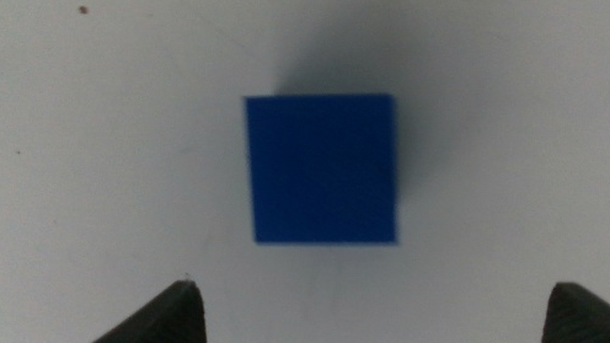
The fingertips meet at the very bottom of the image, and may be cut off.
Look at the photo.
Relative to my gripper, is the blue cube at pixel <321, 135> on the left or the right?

Left.

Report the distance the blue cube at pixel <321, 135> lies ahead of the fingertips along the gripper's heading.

0.078 meters.

